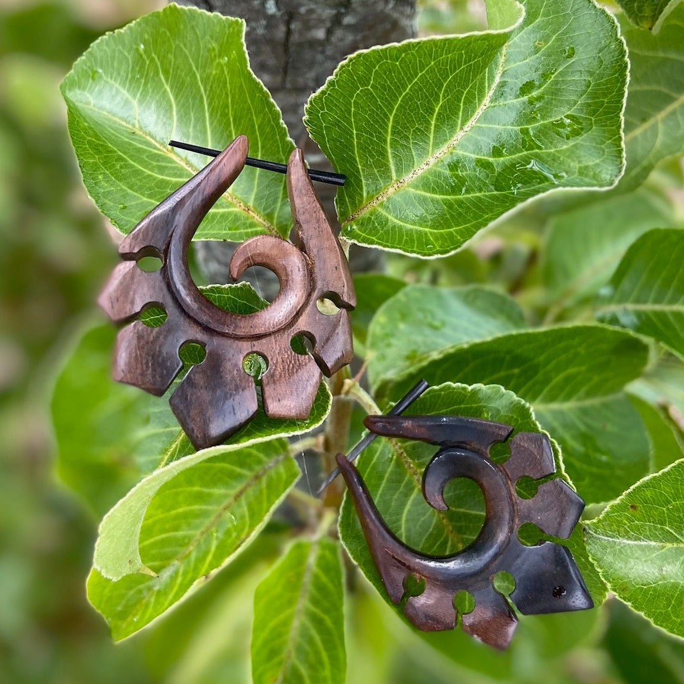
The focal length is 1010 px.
Measured along its longest side, the black post pin at (264, 163) is about 3 centimeters.
The segment joining the carved wooden earring at (223, 329) and the black post pin at (264, 163) has a length of 3 centimeters.
In this image, the depth of the carved wooden earring at (223, 329) is roughly 15 centimeters.
The depth of the black post pin at (264, 163) is 17 centimeters.
The breadth of the carved wooden earring at (223, 329) is about 4 centimeters.
